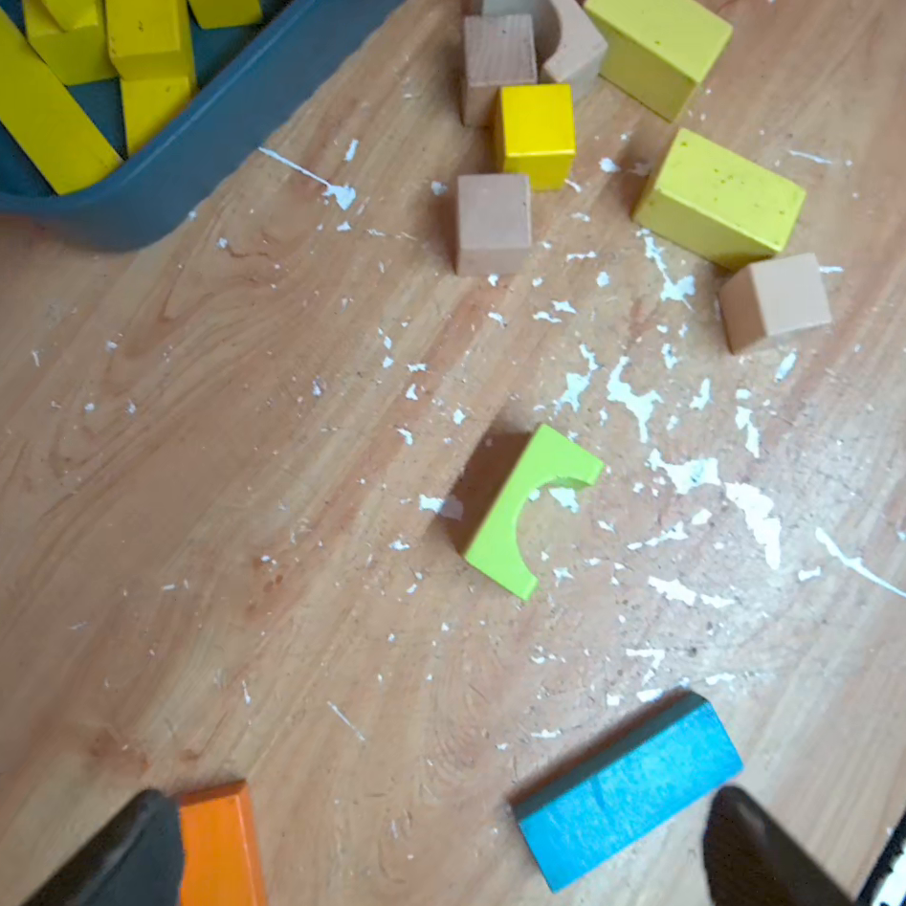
Can the hand, opened 2 centimeters, get around the yellow cube near (533, 133)?
no
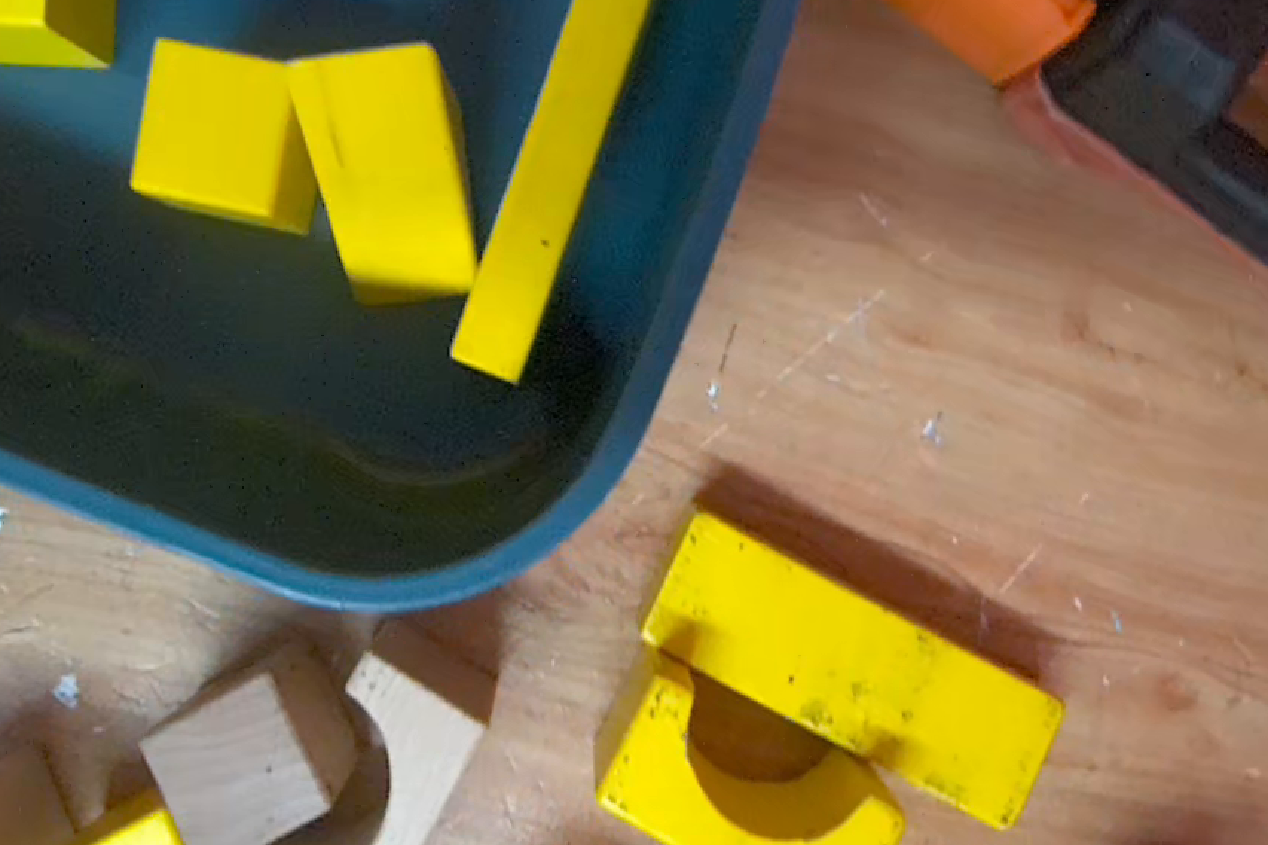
Can the hand, opened 6.8 centimeters, get around the paler yellow block near (909, 701)?
yes
